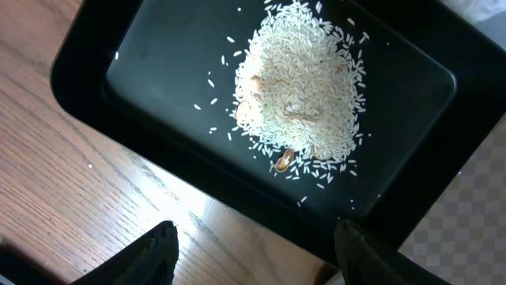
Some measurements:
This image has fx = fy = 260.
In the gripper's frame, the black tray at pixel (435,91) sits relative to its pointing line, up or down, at 2 cm up.
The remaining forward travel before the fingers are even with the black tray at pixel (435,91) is 13 cm.
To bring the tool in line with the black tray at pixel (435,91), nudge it right.
